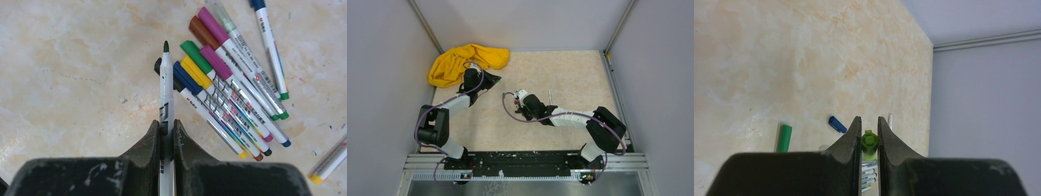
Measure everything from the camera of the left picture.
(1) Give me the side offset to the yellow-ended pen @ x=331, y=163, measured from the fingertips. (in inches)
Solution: Just about 7.0 in to the right.
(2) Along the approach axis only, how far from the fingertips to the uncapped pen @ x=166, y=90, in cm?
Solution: Roughly 1.3 cm.
